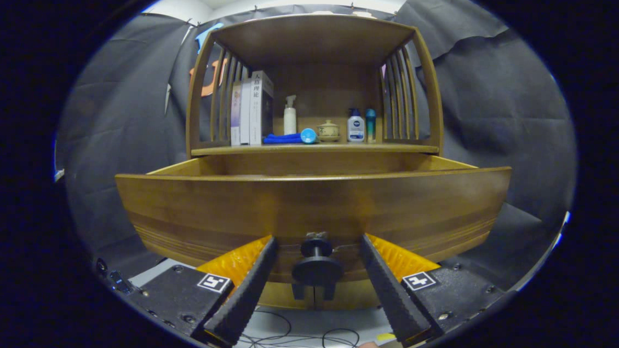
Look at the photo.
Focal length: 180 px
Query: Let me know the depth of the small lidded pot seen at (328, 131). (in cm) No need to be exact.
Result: roughly 56 cm
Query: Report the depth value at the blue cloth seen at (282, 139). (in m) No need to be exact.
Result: roughly 0.50 m
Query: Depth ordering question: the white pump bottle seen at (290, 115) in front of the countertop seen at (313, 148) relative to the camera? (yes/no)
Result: no
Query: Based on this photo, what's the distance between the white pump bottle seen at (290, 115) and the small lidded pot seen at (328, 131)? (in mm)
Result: roughly 149 mm
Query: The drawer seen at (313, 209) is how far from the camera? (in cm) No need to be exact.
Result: roughly 14 cm
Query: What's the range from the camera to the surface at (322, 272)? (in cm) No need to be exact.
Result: roughly 11 cm
